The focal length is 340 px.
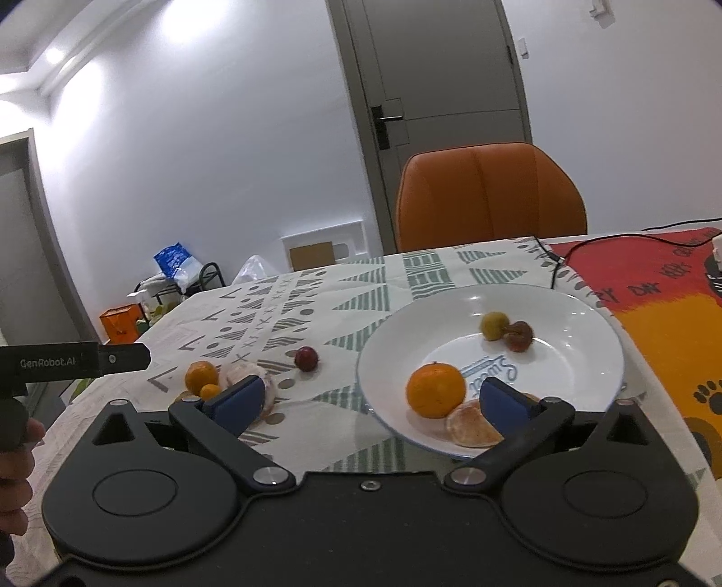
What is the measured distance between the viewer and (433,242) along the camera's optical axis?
0.743 m

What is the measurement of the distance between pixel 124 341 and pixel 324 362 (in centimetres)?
260.3

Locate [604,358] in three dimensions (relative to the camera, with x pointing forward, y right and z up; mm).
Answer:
(204, 174, -45)

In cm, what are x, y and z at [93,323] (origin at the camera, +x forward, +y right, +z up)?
(211.8, -233.4, -21.4)

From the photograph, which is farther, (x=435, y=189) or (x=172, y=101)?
(x=172, y=101)

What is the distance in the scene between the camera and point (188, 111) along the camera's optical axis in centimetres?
154.5

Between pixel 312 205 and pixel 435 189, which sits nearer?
pixel 435 189

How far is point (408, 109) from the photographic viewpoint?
1508mm

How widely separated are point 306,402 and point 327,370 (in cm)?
4.6

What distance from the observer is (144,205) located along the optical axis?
181.0cm

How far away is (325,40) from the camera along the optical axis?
1.361m

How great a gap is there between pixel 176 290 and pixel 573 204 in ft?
7.023

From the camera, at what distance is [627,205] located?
0.850 metres

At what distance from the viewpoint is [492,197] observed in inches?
30.79

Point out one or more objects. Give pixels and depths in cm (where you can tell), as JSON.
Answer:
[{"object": "peeled segment", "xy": [472, 427], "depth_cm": 19.9}, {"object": "red-orange printed cloth", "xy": [667, 311]}, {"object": "white plate", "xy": [586, 361], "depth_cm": 22.1}, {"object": "yellow-green fruit", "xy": [494, 325], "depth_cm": 28.7}, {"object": "reddish fruit", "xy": [519, 337], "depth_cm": 26.7}]

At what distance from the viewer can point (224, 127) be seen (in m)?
1.591

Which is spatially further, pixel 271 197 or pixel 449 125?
pixel 271 197

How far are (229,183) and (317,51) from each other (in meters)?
0.885
